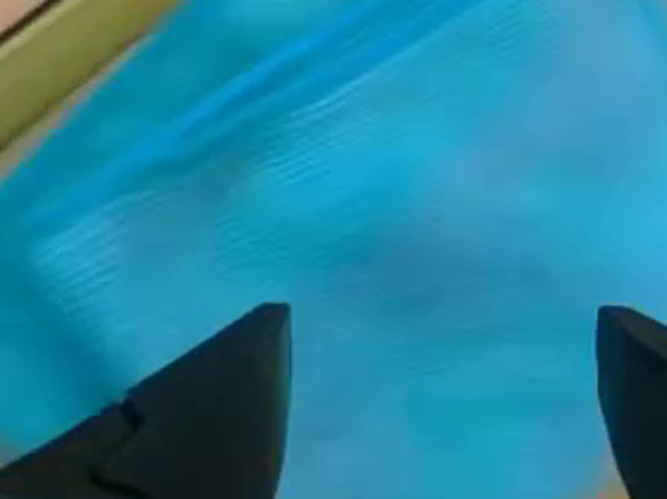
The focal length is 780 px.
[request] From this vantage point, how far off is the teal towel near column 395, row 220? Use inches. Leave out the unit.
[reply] 7.3
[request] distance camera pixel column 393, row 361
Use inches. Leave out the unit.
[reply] 7.4
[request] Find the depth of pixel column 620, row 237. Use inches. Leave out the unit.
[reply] 8.0
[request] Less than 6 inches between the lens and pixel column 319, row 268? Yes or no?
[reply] no
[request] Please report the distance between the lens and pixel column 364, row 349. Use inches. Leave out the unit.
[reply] 7.3
